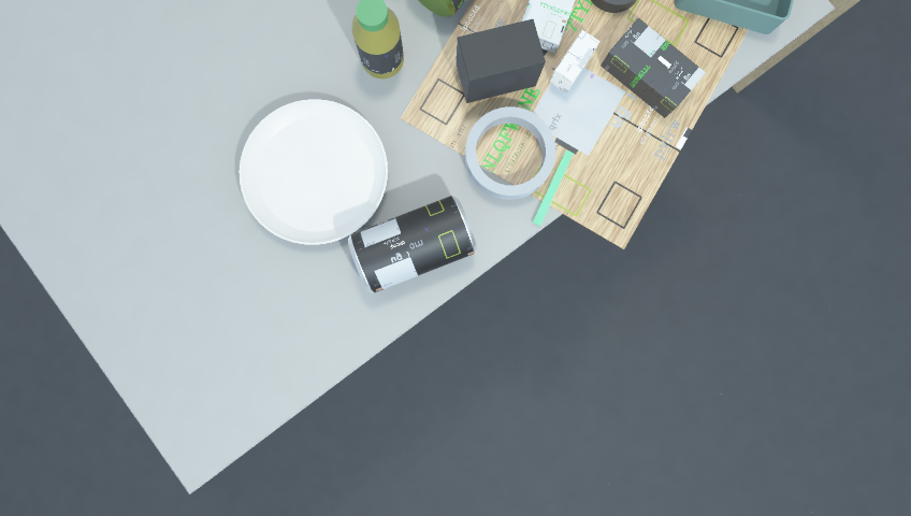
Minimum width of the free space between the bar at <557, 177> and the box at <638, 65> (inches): 4
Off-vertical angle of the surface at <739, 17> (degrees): 0
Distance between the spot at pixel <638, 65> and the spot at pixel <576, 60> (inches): 3
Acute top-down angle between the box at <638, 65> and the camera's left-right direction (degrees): 40
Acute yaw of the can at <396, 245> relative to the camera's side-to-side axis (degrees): 22
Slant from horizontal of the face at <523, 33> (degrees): 0
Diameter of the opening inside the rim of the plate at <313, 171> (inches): 6
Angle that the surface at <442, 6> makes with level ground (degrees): 89
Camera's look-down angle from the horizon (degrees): 85
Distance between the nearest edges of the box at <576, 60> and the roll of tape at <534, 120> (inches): 2
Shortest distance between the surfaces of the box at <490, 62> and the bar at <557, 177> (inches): 3
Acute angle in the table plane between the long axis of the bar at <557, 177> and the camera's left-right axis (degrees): 65
